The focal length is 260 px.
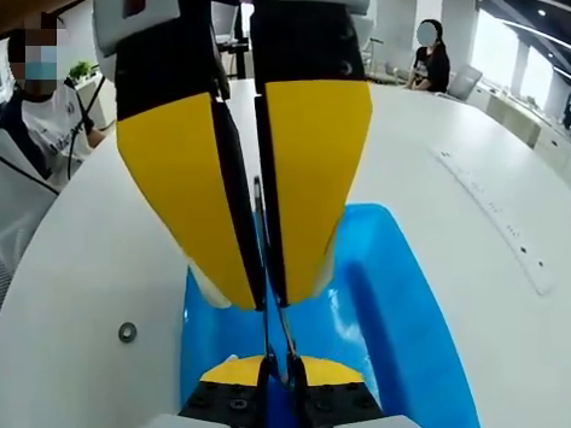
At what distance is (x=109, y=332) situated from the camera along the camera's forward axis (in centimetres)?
13.6

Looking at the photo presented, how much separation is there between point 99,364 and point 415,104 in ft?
2.529

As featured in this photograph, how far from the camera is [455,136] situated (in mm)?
425

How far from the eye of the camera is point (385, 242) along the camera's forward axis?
15.2 centimetres

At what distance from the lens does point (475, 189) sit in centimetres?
28.0

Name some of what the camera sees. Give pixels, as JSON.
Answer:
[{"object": "thin metal tweezers", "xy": [290, 336]}]

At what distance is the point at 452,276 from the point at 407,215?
7.7 centimetres

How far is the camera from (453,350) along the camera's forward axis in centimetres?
8.4

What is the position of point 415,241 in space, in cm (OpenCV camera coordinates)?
(11.6, 2.2, 20.6)

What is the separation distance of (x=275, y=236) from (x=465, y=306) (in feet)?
0.621

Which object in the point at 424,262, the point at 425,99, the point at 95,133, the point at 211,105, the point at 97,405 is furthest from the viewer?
the point at 95,133

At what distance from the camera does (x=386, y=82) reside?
2.739 m

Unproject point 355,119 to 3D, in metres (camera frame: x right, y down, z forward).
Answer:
(0.013, -0.018, 0.046)

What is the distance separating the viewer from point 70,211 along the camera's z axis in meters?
0.237

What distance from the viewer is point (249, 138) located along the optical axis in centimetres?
35.0

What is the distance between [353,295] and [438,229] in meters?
0.126

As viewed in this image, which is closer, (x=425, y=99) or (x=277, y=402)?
(x=277, y=402)

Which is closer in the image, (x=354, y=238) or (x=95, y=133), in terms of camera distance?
(x=354, y=238)
